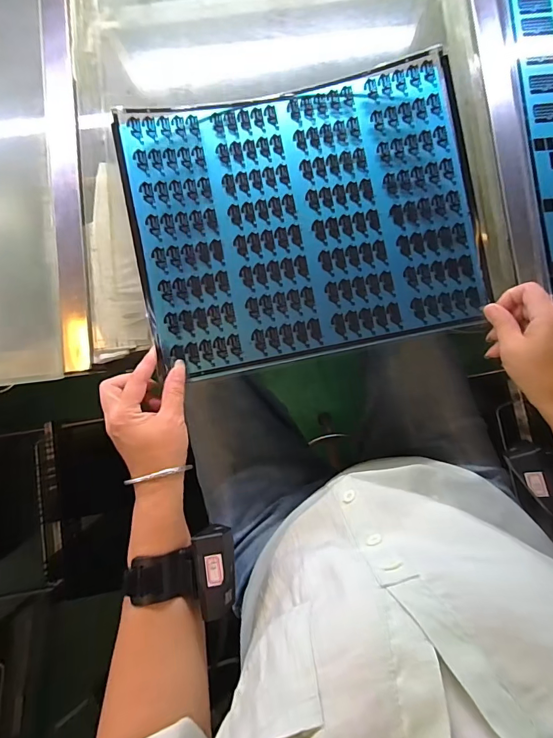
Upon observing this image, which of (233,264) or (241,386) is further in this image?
(241,386)

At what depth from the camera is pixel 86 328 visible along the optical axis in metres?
0.43

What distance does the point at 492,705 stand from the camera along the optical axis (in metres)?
0.19

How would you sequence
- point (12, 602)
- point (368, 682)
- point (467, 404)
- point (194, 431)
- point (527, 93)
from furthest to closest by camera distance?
point (12, 602), point (194, 431), point (467, 404), point (527, 93), point (368, 682)

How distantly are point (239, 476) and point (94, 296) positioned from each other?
0.28 m

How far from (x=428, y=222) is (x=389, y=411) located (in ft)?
0.85

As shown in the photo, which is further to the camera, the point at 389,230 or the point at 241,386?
the point at 241,386

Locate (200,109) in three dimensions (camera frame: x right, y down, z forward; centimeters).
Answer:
(-8.5, -29.0, 41.6)

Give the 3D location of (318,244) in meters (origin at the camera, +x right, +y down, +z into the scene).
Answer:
(0.047, -0.138, 0.419)

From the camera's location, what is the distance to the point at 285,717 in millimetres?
213

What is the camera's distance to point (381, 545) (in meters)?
0.32

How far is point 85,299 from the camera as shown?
43.3 cm

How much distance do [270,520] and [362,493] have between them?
0.17 meters

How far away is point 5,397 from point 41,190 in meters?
0.87

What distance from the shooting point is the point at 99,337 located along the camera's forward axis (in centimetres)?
43.4

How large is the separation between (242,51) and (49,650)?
4.630ft

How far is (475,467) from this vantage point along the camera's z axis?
48.7cm

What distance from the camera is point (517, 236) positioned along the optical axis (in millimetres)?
409

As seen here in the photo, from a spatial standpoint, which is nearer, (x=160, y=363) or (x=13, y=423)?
(x=160, y=363)

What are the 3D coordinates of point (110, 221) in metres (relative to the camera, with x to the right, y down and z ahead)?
(-0.187, -0.169, 0.439)

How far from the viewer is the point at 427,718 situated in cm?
19.6

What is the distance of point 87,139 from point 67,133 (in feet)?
0.07

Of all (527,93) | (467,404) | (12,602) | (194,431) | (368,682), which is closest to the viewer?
(368,682)
